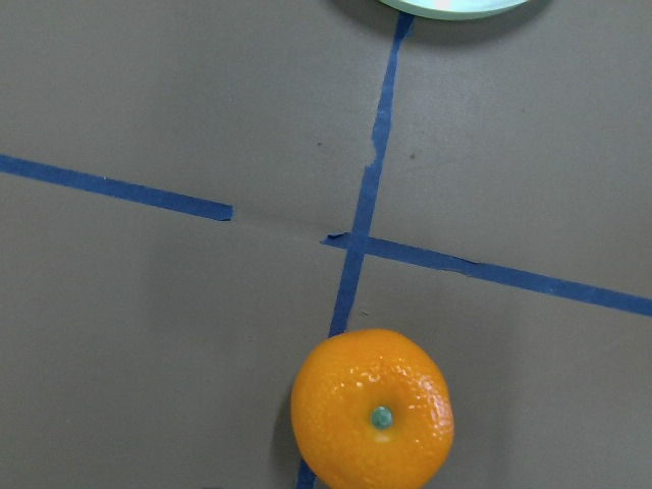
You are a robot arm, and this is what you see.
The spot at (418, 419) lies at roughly 21.2 centimetres from the camera.
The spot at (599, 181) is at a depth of 28.5 centimetres.
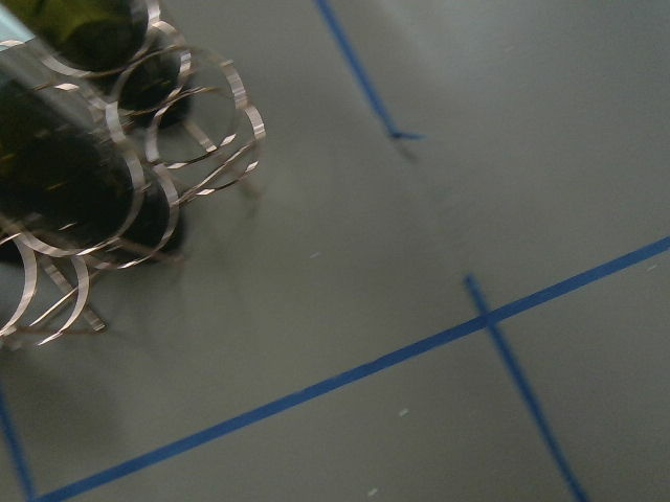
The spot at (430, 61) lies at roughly 43.0 centimetres from the camera.
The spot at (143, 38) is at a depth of 37.9 centimetres.
